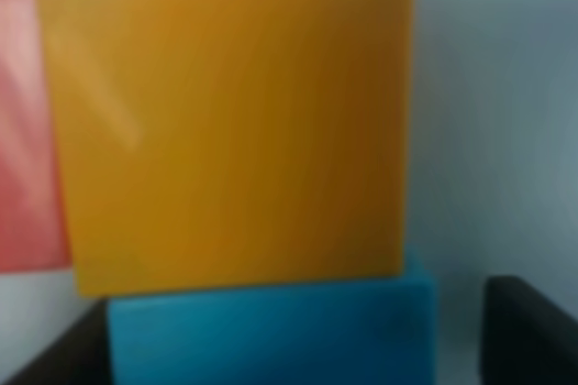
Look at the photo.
<question>To set a block down between the orange block located at (x=229, y=86) and the blue block located at (x=341, y=344) in the image, which side of the orange block located at (x=229, y=86) should it go on, right or left? Answer in JSON.</question>
<answer>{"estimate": "right"}</answer>
<question>Going to the blue block located at (x=341, y=344) after the orange block located at (x=229, y=86), would the gripper head right or left? Answer in JSON.</question>
<answer>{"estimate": "right"}</answer>
